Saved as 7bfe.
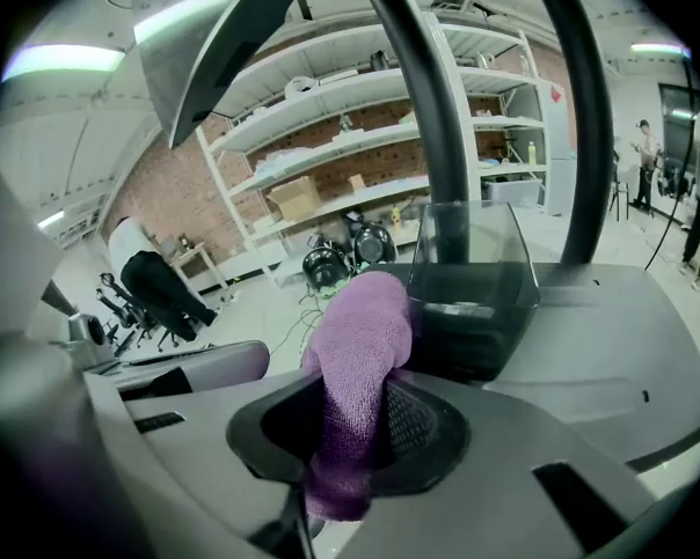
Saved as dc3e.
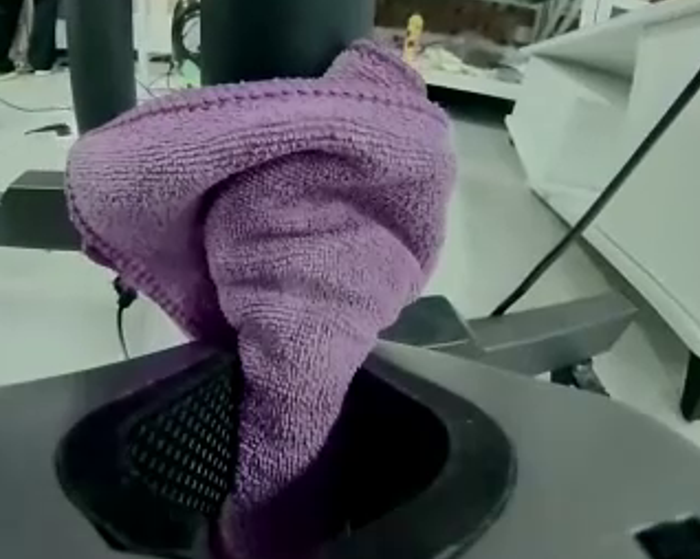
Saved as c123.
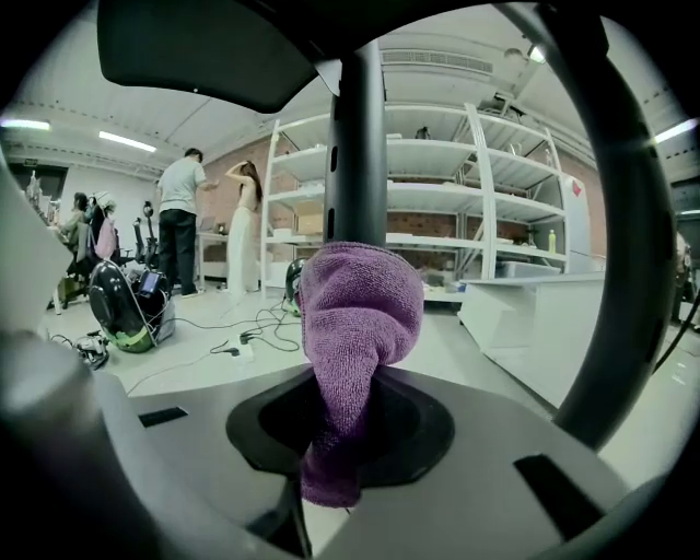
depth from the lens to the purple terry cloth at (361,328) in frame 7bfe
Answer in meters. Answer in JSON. {"result_m": 0.10}
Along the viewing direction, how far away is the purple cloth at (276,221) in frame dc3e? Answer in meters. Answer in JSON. {"result_m": 0.08}
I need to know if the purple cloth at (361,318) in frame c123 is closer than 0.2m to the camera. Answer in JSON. {"result": true}
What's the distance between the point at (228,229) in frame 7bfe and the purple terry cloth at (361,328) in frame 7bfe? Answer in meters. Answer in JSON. {"result_m": 2.65}
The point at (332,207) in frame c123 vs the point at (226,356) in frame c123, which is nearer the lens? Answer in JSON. {"result": "point at (332,207) in frame c123"}
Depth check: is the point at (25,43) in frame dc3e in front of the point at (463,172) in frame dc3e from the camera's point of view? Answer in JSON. {"result": false}
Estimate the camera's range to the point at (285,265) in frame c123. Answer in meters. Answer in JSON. {"result_m": 2.22}
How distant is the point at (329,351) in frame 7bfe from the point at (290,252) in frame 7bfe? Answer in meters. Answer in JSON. {"result_m": 2.11}
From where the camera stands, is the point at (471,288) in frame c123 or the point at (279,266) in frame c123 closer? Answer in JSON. {"result": "point at (471,288) in frame c123"}
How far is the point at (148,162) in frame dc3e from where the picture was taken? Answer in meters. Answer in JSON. {"result_m": 0.07}
